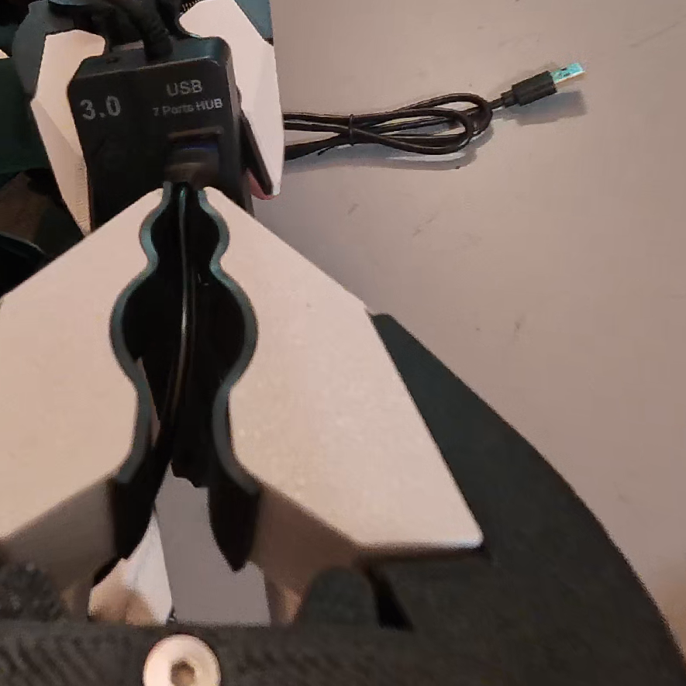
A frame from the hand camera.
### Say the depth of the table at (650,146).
31.3 centimetres

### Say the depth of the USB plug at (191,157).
15.4 centimetres

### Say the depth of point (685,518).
26.0 centimetres

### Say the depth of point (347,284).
31.4 centimetres

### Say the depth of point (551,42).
34.5 centimetres

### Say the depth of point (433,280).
30.7 centimetres

